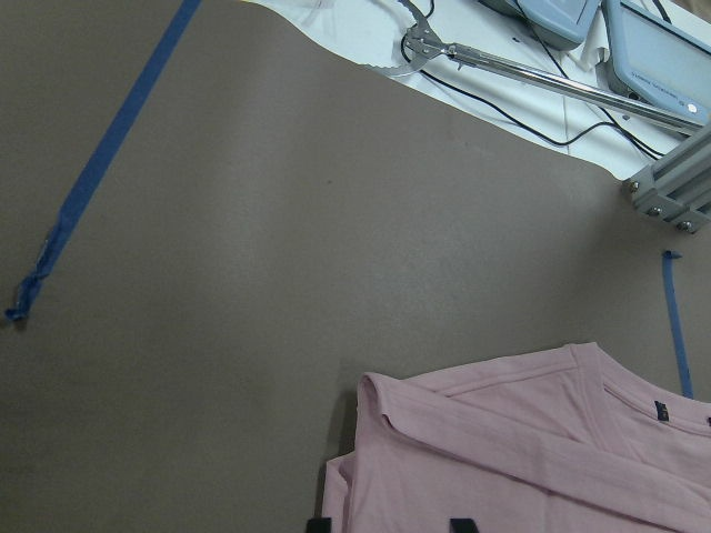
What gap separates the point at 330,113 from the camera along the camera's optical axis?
1.151 feet

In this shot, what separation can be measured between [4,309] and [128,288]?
1.99 inches

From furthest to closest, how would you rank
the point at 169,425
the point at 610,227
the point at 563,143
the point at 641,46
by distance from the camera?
the point at 641,46 > the point at 563,143 > the point at 610,227 > the point at 169,425

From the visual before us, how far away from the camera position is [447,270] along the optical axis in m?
0.327

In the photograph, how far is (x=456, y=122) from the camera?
0.396m

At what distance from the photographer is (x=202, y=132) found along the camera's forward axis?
1.001 ft

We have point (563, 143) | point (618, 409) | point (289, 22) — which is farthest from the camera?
point (563, 143)

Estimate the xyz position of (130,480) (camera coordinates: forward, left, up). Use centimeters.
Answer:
(21.3, 9.3, -8.7)

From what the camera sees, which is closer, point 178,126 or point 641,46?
point 178,126

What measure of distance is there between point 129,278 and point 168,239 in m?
0.029

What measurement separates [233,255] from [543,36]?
0.605 meters

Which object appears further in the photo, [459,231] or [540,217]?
[540,217]

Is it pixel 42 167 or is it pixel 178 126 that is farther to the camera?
pixel 178 126

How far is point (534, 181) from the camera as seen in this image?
0.398 meters

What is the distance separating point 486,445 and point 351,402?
0.079 m

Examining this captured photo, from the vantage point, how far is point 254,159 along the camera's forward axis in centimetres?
31.0

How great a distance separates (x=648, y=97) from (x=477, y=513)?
652 mm

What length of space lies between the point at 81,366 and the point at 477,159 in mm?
292

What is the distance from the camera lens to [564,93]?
618 millimetres

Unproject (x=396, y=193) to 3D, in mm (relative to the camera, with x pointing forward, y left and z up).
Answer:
(340, -26, 50)

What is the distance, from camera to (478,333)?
12.33 inches

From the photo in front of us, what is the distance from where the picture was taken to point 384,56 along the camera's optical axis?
1.879ft

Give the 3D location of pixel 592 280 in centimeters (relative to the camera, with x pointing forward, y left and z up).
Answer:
(37.2, -17.0, -0.8)
